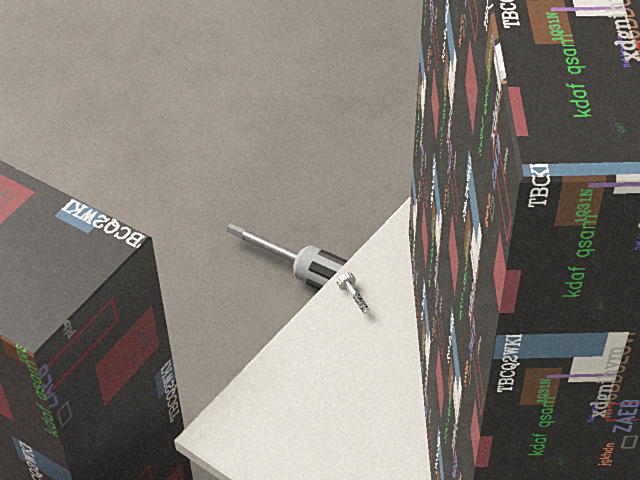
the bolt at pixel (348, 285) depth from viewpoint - 47 centimeters.
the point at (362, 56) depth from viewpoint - 75 centimeters.
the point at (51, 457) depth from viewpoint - 46 centimeters.
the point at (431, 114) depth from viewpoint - 39 centimeters.
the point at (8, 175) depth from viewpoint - 46 centimeters.
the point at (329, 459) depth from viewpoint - 43 centimeters.
